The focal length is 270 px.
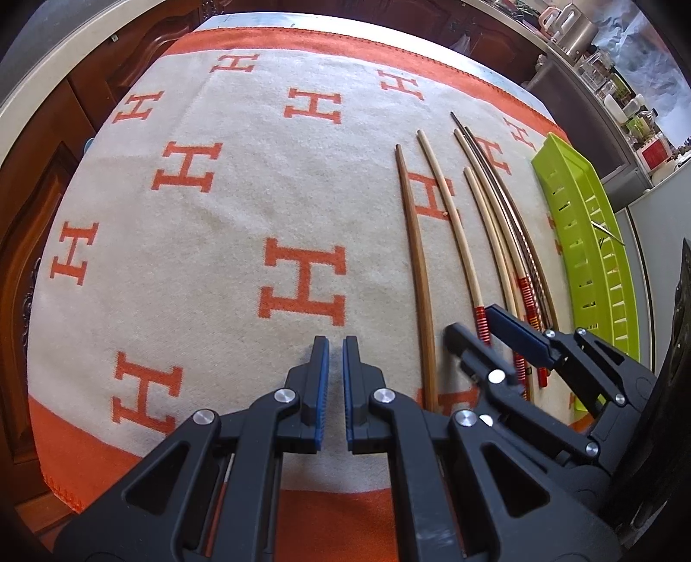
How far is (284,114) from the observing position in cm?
17.9

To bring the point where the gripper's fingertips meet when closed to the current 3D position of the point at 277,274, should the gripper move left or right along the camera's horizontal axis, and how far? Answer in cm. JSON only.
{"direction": "left", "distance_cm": 3.3}

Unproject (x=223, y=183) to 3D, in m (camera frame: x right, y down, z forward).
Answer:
(-0.073, -0.056, 0.152)

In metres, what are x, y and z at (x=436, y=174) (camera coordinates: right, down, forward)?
(0.075, -0.075, 0.185)

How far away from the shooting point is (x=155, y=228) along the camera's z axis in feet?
0.44

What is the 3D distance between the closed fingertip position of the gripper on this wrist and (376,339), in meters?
0.02

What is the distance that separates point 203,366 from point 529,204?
0.966 feet

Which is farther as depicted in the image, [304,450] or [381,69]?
[381,69]

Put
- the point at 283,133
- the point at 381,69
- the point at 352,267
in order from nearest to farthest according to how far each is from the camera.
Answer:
the point at 352,267, the point at 283,133, the point at 381,69

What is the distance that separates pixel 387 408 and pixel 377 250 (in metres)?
0.10

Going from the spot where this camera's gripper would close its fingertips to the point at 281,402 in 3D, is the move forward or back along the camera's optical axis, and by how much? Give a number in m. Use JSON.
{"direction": "back", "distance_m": 0.057}

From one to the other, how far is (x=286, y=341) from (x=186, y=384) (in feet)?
0.20

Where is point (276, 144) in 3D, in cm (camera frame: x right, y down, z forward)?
(-4.3, -8.9, 16.8)

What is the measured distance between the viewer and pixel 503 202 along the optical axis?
0.630 feet

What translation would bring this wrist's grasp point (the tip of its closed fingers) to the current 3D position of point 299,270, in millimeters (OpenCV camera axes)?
(-21, -35, 14)

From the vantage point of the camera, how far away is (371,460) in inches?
4.65

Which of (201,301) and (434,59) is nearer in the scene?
(201,301)

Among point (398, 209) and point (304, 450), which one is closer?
point (304, 450)

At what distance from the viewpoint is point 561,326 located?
172 mm

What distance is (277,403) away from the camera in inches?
2.88

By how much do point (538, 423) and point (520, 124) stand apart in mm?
373

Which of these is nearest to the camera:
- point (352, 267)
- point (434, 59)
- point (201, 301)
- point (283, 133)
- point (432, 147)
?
point (201, 301)

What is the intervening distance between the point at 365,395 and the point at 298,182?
13.1cm

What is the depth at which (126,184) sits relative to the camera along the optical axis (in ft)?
0.45

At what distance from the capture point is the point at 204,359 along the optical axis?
4.73 inches

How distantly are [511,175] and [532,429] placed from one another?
0.779 ft

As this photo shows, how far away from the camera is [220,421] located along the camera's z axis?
64 mm
